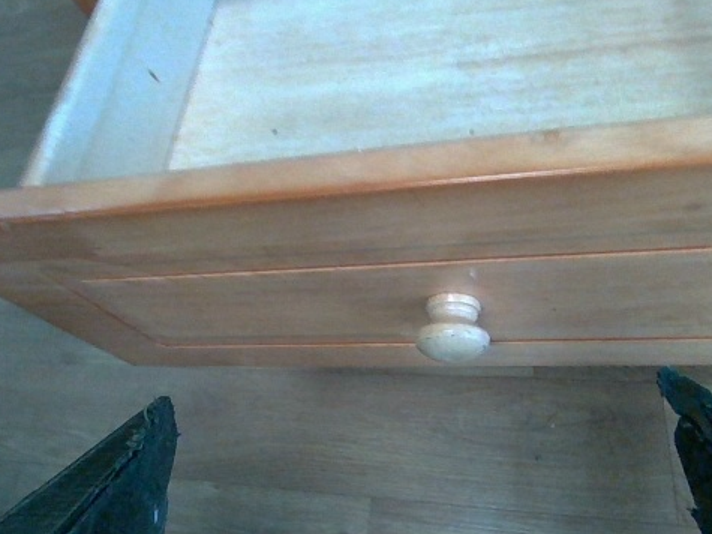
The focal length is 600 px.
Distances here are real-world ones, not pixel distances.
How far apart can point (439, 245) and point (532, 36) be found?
184 millimetres

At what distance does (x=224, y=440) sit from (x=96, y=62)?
1.295 ft

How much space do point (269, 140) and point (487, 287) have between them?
17.4 centimetres

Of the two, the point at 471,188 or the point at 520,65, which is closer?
the point at 471,188

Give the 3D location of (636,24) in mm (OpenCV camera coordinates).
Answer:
(136, -117, 287)

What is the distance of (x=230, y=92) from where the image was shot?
346mm

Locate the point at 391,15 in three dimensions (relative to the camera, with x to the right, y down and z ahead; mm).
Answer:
(21, -142, 340)

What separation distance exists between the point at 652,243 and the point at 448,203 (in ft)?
0.19

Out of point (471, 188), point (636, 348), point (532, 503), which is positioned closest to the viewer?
point (471, 188)

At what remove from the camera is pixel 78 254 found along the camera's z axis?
20.1 centimetres

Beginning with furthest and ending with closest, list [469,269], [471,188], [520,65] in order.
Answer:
[520,65]
[469,269]
[471,188]

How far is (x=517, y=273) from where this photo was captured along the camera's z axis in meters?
0.18

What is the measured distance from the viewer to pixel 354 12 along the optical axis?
1.148ft

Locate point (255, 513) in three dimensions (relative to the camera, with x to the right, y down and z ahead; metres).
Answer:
(-0.090, 0.221, 0.531)

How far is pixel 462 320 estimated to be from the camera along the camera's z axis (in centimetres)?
19.5

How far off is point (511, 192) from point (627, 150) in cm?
2.7

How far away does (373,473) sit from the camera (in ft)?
1.69

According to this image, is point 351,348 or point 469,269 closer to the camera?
point 469,269

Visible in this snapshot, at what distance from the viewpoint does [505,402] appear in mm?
510

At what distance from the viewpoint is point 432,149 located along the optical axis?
0.496ft

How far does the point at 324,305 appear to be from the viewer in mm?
218

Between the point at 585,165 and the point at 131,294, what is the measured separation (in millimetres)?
170

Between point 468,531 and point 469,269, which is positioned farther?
point 468,531
